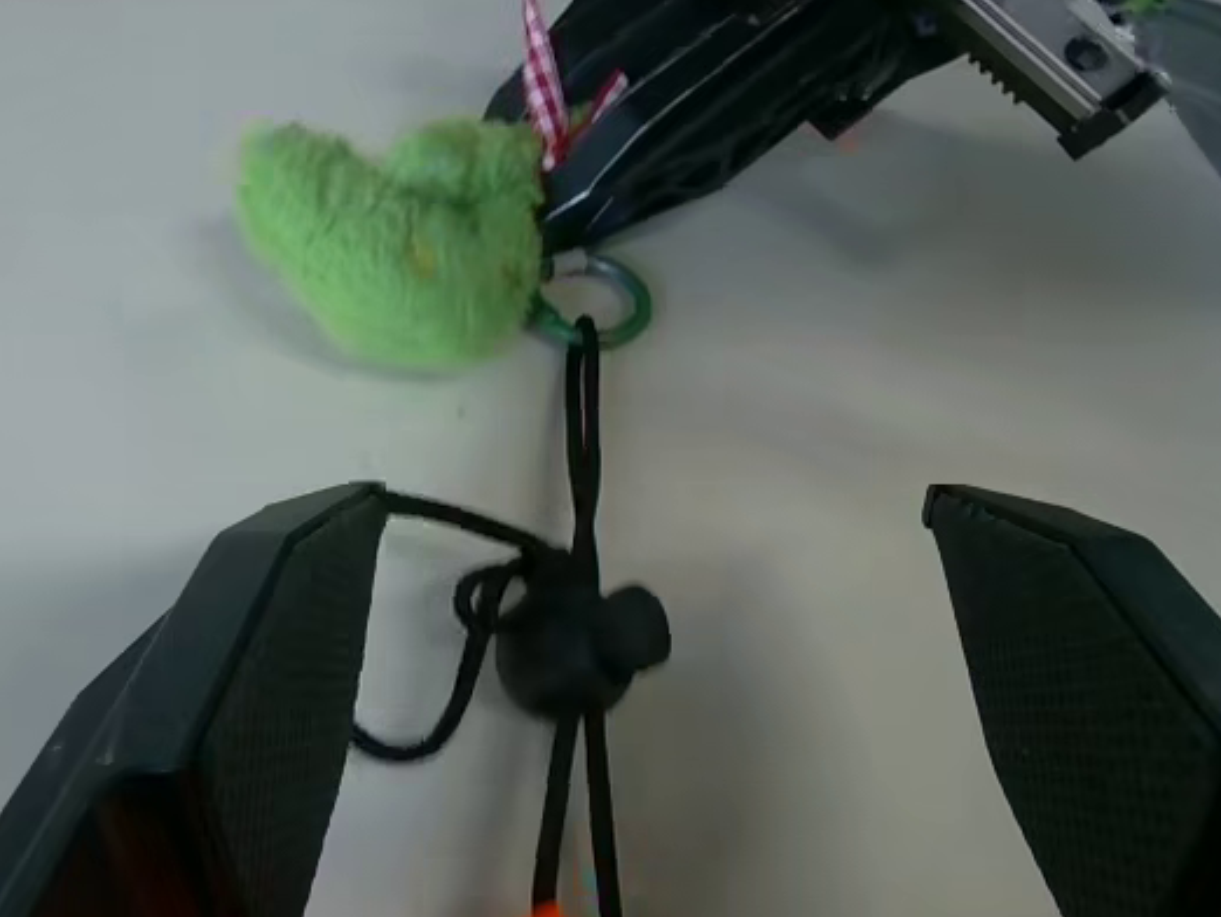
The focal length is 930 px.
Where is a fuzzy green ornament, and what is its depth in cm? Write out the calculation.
Pixel: (410, 249)
Endpoints: (251, 244), (541, 244)
Span in the image = 541 - 251 = 290 px
Physical span ~ 4.4 cm
Distance from the camera = focal length * physical span / span in the image = 930 * 4.4 / 290 = 14.1 cm
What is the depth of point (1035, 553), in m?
0.08
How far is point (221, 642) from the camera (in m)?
0.07
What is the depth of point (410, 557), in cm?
13.1
